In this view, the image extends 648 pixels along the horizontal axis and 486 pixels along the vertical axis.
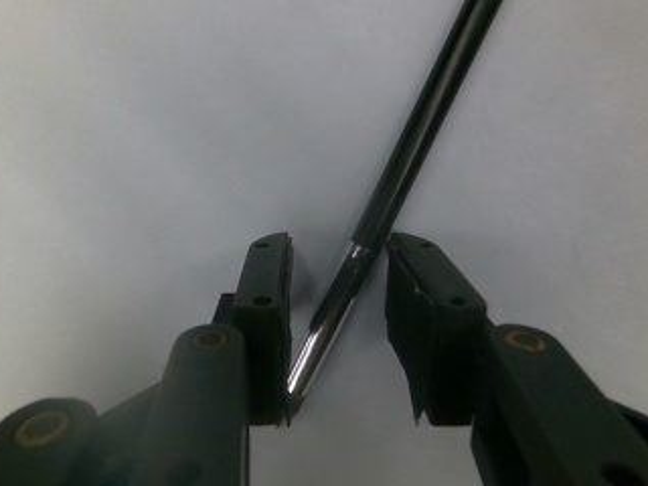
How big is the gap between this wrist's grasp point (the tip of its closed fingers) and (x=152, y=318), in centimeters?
5.1

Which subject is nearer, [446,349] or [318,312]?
[446,349]

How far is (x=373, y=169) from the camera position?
0.346ft

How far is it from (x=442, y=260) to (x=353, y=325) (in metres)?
0.04

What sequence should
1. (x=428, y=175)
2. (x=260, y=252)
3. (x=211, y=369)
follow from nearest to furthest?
1. (x=211, y=369)
2. (x=260, y=252)
3. (x=428, y=175)

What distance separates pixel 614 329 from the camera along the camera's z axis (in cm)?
10.9

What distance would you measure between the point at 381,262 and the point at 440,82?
0.04 meters

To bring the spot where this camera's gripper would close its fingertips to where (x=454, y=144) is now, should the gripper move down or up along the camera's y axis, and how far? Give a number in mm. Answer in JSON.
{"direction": "up", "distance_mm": 29}

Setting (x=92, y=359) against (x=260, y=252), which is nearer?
(x=260, y=252)

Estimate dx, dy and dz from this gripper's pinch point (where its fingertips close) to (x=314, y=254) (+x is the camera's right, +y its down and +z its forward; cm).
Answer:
(-0.5, -0.3, -0.3)

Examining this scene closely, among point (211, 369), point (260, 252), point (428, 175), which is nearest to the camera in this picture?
point (211, 369)

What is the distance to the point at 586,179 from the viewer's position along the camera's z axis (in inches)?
4.08

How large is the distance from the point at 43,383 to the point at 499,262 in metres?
0.13

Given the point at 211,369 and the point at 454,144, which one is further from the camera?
the point at 454,144

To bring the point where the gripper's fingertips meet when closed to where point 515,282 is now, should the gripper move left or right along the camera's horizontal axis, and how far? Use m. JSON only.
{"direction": "right", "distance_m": 0.043}

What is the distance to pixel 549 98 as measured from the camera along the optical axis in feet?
0.33

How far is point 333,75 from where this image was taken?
0.10m

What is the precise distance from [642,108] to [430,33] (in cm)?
5.0

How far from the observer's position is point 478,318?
0.07 m

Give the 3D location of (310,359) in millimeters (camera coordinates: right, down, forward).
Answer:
(-3, 29, 111)

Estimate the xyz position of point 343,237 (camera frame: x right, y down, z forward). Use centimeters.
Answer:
(0.5, -0.1, 10.9)

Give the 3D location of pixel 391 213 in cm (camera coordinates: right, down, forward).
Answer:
(1.6, -0.7, 10.3)

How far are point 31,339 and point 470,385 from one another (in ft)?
0.38

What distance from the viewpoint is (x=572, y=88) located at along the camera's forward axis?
0.330 feet

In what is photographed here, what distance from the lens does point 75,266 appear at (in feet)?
0.37

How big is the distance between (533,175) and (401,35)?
4.4 centimetres

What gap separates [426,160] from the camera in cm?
10.4
